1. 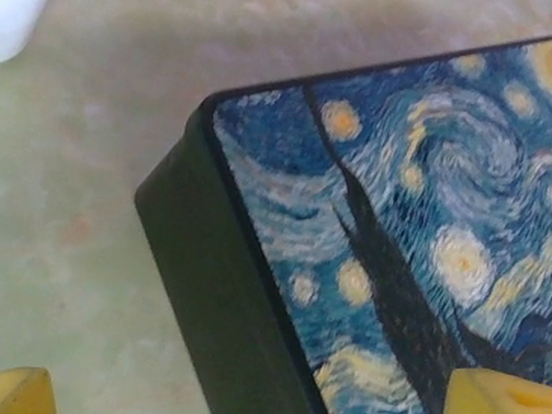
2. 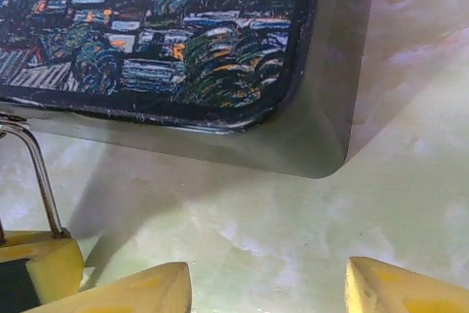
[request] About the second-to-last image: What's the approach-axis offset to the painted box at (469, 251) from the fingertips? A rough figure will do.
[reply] 0.12 metres
